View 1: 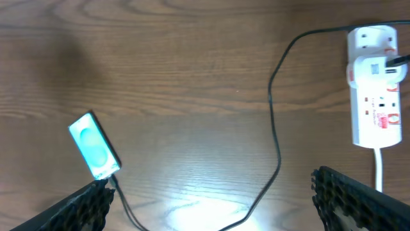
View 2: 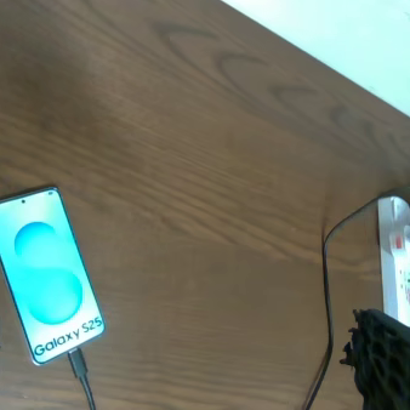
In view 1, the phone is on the left.
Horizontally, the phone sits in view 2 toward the left.
